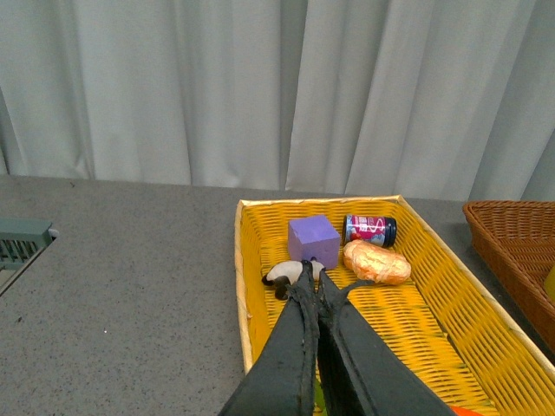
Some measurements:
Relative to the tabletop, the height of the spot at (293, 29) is 30.2 cm.
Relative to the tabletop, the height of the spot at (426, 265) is 3.2 cm.
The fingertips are 27.7 cm off the tabletop.
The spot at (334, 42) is 28.8 cm above the tabletop.
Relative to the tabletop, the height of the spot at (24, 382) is 0.0 cm.
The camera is 34.7 cm above the tabletop.
